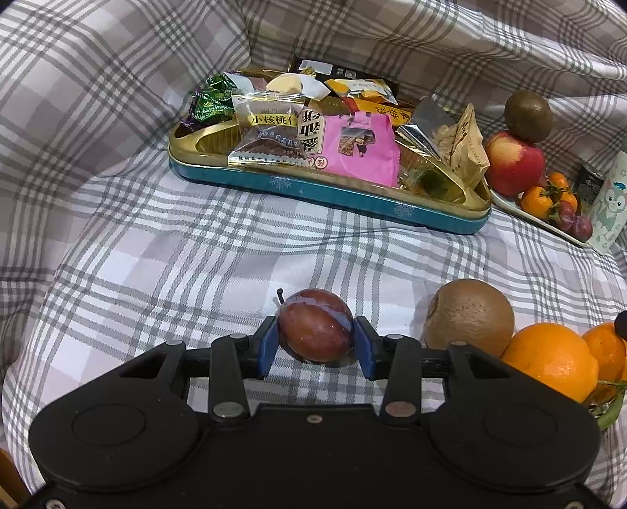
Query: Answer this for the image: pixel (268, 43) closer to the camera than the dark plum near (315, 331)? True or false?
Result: False
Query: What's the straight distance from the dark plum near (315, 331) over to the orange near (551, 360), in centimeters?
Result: 13.0 centimeters
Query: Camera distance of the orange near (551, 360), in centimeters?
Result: 11.1 centimeters
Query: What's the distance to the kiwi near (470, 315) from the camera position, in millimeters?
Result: 144 millimeters
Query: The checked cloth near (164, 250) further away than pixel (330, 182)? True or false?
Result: False
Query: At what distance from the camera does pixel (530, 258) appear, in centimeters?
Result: 23.8 centimeters
